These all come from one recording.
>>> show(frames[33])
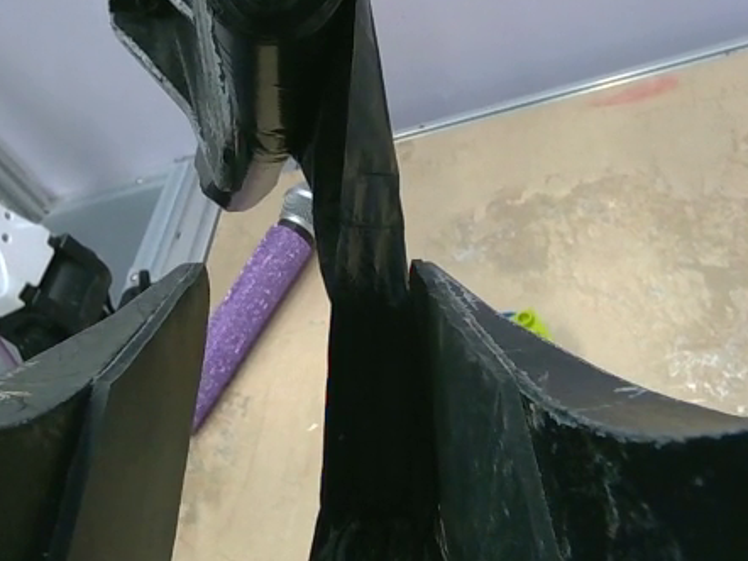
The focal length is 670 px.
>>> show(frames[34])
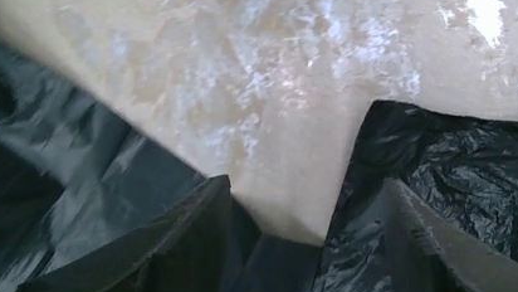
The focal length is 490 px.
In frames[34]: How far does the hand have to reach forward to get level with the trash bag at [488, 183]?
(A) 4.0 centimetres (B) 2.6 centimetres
A
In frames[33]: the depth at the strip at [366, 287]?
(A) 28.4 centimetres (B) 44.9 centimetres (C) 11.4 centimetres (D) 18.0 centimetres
C
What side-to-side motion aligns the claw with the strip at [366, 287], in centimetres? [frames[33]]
1.1 centimetres to the right.
